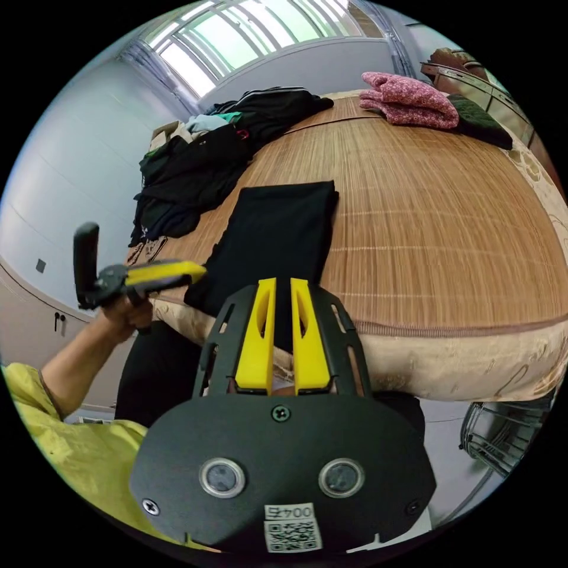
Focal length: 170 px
What is the distance between the camera and the spot at pixel (413,319)?
A. 162 mm
B. 236 mm
Answer: A
What is the distance between the camera and the spot at pixel (315,160)?
A. 382 mm
B. 188 mm
Answer: A
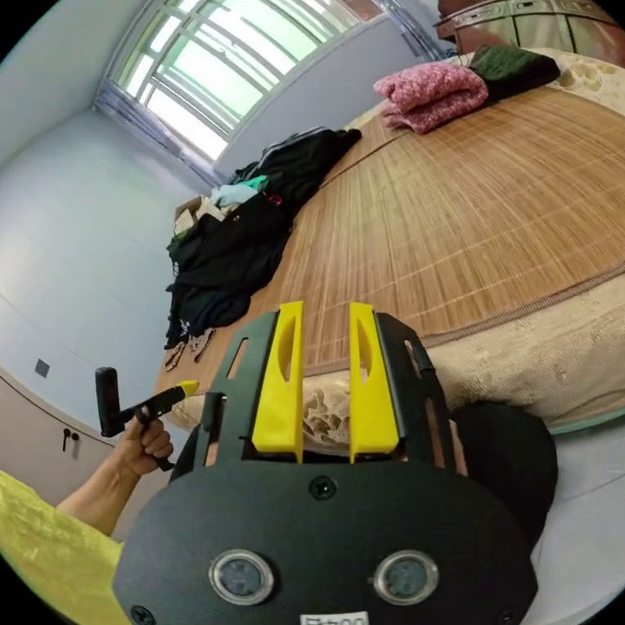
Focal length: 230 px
What is the distance between the camera and the spot at pixel (272,226)?
A. 525 mm
B. 1169 mm
C. 783 mm
Answer: C
What is the distance between the camera and the spot at pixel (249,273)?
A. 377 mm
B. 739 mm
C. 2837 mm
D. 1448 mm
Answer: B
